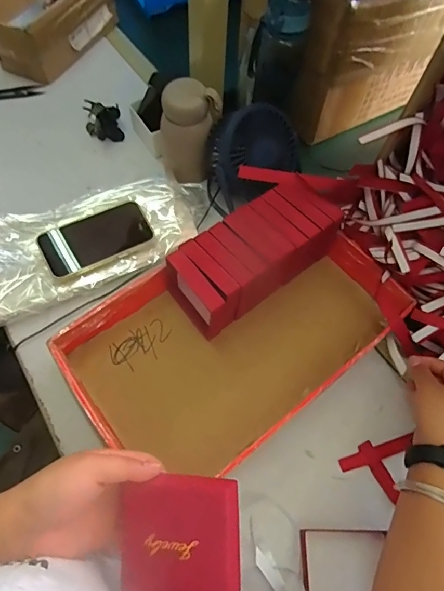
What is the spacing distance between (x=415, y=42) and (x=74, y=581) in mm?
812

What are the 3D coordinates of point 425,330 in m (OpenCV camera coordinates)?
(0.254, 0.043, 0.512)

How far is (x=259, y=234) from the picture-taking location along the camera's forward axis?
522 mm

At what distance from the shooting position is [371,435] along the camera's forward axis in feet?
1.604

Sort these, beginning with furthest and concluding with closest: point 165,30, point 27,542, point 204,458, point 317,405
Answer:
point 165,30
point 317,405
point 204,458
point 27,542

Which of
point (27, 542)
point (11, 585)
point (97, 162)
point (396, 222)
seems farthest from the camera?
point (97, 162)

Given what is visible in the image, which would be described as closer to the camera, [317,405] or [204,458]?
[204,458]

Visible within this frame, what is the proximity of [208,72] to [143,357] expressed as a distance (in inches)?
17.04

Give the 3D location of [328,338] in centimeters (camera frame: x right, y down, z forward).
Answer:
(14.7, 5.9, 56.5)

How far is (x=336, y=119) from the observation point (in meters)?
0.731

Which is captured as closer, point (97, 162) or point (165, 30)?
point (97, 162)

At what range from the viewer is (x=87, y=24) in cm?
83.6

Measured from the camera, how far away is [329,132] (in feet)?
2.458

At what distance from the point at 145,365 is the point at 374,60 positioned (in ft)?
1.901

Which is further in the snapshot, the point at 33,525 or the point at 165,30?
the point at 165,30

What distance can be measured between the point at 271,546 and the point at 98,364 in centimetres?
28.4

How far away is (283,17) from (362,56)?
0.152 meters

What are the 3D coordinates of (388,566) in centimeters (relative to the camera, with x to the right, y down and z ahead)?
(14.7, 24.0, 36.4)

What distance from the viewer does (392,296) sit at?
526mm

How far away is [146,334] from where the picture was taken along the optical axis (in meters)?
0.543

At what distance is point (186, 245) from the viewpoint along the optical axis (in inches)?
19.62

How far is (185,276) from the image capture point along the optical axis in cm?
48.2

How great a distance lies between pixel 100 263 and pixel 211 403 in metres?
0.244
